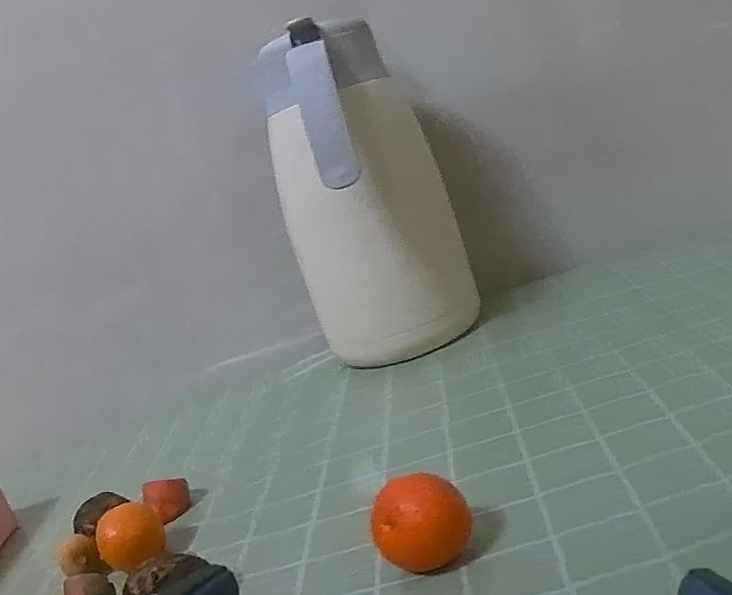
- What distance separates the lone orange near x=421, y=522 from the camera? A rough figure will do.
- 24 centimetres
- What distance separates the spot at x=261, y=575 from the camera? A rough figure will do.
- 29 centimetres
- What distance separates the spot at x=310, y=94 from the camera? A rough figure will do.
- 43 centimetres
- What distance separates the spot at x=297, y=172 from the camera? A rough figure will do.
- 49 centimetres
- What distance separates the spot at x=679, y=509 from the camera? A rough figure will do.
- 23 centimetres
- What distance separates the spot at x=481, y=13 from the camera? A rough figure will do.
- 57 centimetres
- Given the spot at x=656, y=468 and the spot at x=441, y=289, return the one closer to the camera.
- the spot at x=656, y=468
